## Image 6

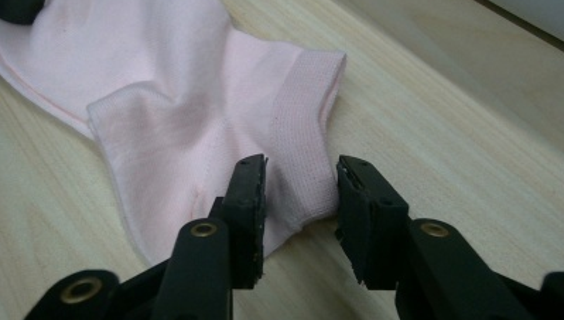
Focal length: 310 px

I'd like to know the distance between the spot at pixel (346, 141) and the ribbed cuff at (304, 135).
~3 cm
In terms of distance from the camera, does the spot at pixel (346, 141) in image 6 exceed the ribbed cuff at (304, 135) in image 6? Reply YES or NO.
YES
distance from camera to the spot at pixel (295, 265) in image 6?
~11 cm
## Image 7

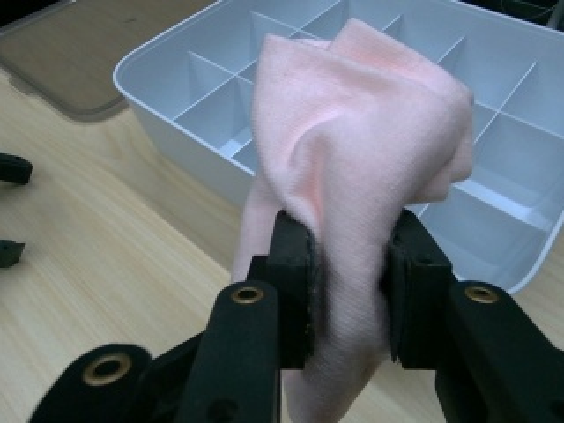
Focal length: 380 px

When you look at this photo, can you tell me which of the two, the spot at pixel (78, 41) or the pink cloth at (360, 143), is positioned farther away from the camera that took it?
the spot at pixel (78, 41)
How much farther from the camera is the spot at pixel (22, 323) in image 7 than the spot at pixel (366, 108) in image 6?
14 cm
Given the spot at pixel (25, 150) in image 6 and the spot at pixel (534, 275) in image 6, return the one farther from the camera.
the spot at pixel (25, 150) in image 6
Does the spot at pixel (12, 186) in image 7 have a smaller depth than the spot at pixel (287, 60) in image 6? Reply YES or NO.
NO
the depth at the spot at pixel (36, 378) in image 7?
~25 cm
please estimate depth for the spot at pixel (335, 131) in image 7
~8 cm
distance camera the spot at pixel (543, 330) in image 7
~23 cm
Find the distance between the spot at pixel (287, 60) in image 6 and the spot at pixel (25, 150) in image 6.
~12 cm
